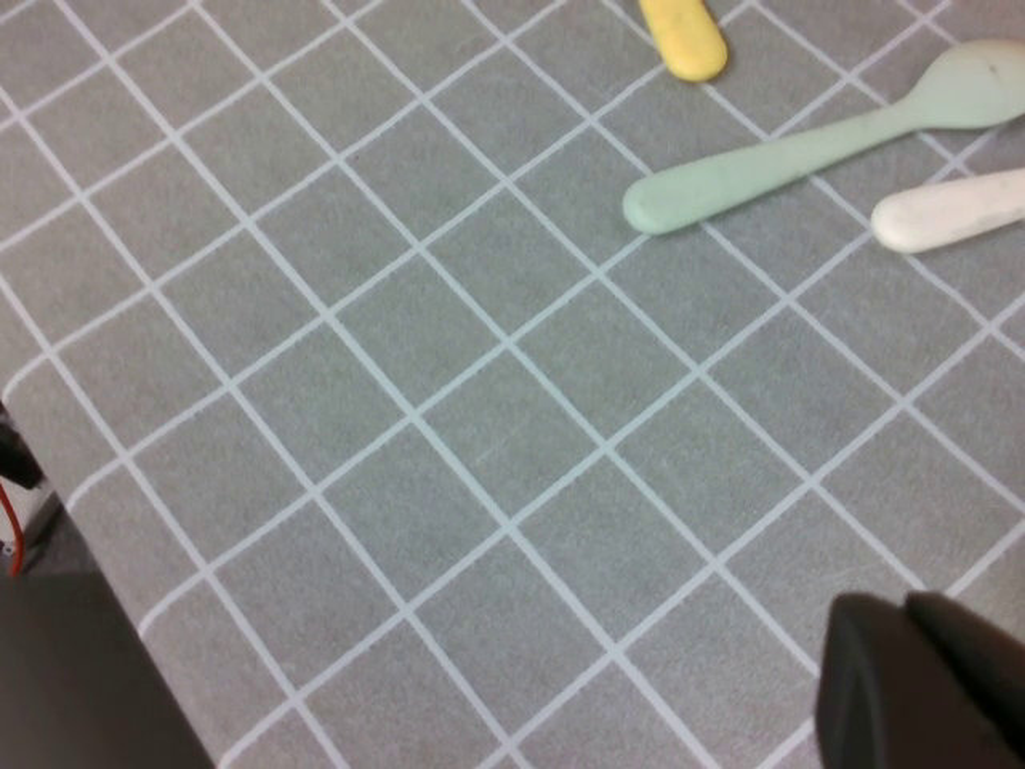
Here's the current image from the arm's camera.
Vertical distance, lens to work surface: 11 inches
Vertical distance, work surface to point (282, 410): 0 inches
